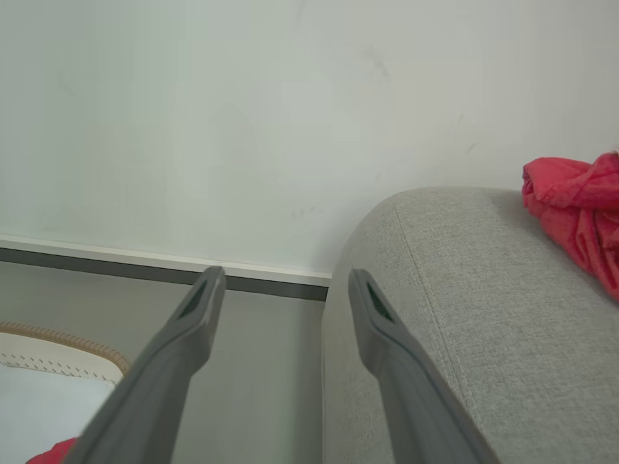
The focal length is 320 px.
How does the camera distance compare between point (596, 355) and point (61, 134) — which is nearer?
point (596, 355)

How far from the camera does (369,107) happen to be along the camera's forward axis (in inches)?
17.12

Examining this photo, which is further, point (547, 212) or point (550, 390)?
point (547, 212)

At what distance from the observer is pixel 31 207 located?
526 millimetres

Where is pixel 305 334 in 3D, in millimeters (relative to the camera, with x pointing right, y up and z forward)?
(-9, -185, 554)

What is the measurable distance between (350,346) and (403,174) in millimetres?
306

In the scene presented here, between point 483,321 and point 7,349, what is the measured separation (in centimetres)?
49.4

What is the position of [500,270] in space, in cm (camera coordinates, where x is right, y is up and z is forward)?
(13.2, -2.7, 22.2)

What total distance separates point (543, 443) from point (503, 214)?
0.19 metres

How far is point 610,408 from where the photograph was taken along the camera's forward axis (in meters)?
0.14

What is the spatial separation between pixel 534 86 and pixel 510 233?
0.28m

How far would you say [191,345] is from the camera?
77mm

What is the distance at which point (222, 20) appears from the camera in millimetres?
381

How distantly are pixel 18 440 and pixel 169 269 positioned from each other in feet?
1.13

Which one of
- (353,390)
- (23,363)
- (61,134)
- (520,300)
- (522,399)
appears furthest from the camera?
(61,134)

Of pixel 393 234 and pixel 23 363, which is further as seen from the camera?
pixel 23 363

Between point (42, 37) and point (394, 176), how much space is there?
51.1 centimetres

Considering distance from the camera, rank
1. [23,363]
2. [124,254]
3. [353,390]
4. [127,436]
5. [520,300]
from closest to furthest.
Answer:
[127,436] → [520,300] → [353,390] → [23,363] → [124,254]

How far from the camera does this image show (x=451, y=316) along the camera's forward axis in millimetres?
203

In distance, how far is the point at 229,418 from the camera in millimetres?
415

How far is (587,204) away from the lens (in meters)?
0.22

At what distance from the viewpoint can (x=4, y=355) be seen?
335mm

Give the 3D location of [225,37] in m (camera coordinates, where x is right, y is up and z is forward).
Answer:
(-0.103, 0.237, 0.390)
